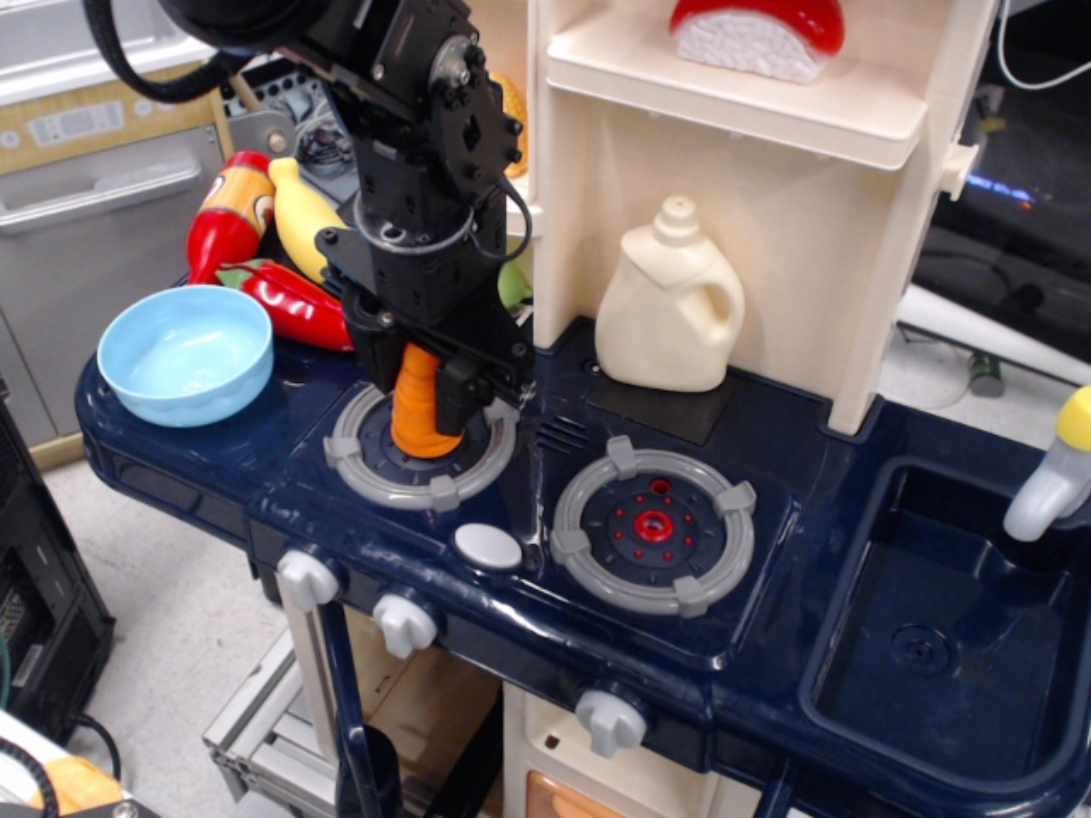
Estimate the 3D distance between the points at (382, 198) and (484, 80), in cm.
5.6
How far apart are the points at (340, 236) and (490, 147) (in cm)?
9.8
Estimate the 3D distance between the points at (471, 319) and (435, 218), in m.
0.054
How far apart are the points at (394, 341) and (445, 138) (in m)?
0.145
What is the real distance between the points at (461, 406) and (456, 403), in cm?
0.3
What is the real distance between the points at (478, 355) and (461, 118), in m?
0.107
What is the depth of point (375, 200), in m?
0.338
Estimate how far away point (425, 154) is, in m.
0.314
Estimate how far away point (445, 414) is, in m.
0.413
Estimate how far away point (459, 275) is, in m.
0.371
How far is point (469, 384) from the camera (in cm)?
38.6
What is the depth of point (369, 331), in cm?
40.6
